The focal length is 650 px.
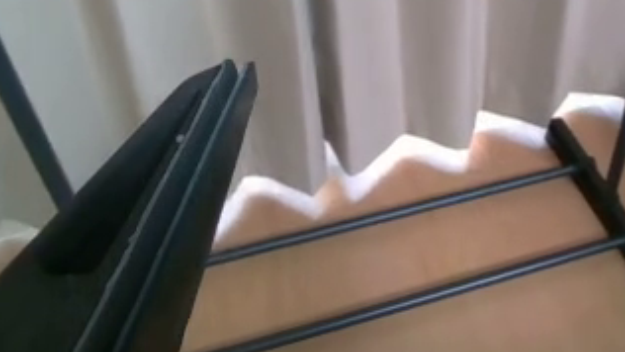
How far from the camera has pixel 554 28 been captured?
3.237ft

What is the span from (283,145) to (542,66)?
456mm

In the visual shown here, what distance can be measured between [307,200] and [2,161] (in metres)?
0.44

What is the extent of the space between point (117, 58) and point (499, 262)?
2.015 feet

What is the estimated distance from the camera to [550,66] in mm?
1045

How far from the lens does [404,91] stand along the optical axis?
1.08m

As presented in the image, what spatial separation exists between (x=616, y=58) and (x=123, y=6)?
83.5 cm

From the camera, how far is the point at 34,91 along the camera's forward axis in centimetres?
91.7

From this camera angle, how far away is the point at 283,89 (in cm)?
95.4

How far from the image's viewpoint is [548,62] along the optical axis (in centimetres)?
104.0

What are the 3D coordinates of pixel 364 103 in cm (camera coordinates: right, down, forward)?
(8.4, -11.4, 101.6)

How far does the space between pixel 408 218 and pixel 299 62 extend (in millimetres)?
330

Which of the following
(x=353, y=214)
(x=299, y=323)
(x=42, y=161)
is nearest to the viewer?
(x=42, y=161)

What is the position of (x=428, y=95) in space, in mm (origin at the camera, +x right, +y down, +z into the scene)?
(194, -134, 1063)

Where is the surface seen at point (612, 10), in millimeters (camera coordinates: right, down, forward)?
(524, -289, 1044)

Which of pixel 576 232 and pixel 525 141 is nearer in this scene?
pixel 576 232

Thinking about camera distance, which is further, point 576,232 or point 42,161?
point 576,232

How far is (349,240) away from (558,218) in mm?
345

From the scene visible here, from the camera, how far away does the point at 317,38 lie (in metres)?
0.91

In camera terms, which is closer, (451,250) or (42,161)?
(42,161)

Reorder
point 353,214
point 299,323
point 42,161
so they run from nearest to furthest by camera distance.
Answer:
1. point 42,161
2. point 299,323
3. point 353,214

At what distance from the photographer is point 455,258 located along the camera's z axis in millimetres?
1003

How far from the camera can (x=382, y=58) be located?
98.5 centimetres
